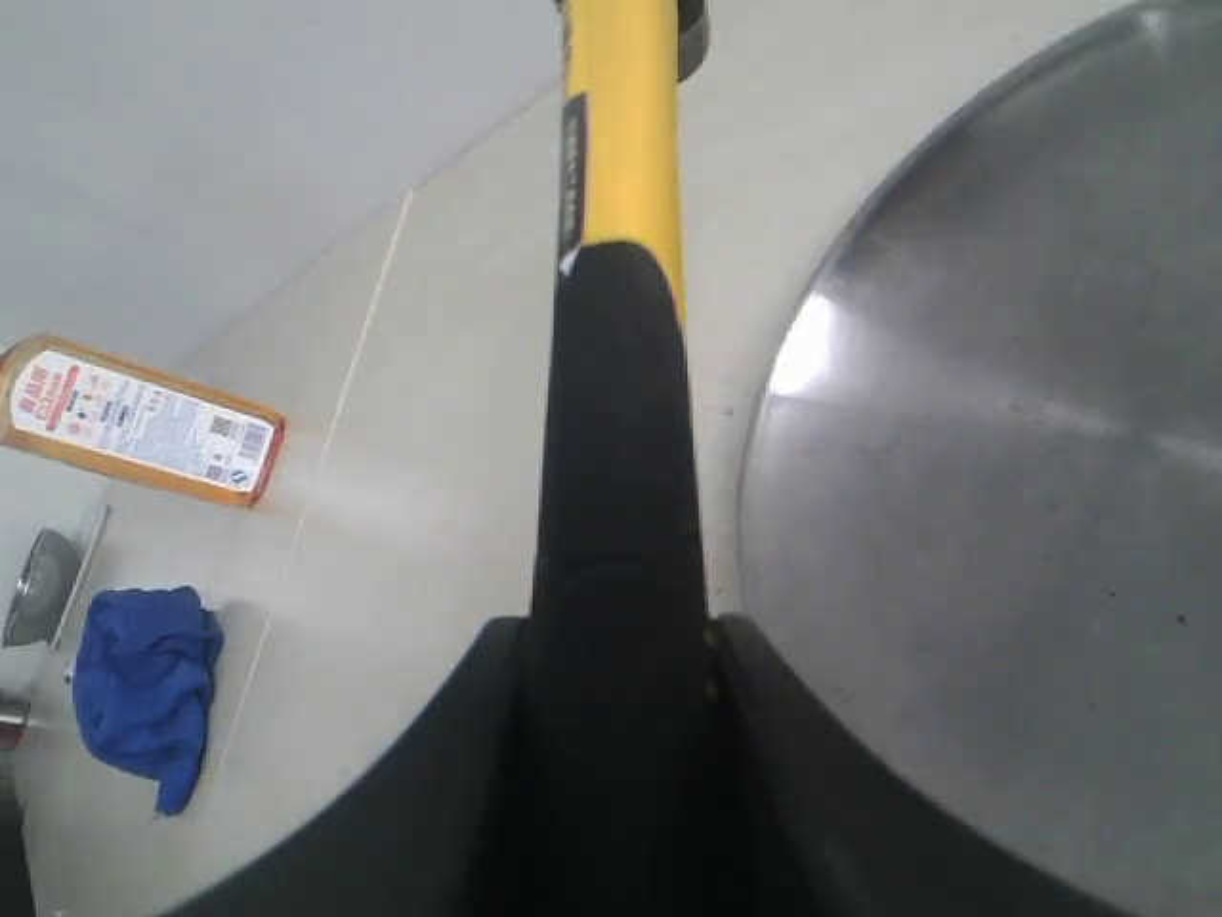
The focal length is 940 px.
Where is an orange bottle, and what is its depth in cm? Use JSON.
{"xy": [134, 426], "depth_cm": 75.0}
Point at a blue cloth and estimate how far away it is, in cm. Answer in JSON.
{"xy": [140, 694], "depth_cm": 69.1}
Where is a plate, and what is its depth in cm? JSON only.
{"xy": [993, 480], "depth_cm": 22.6}
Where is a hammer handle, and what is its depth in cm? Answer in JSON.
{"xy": [615, 383], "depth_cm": 10.8}
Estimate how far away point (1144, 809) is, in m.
0.17
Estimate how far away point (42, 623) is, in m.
1.69
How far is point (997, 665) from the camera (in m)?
0.20
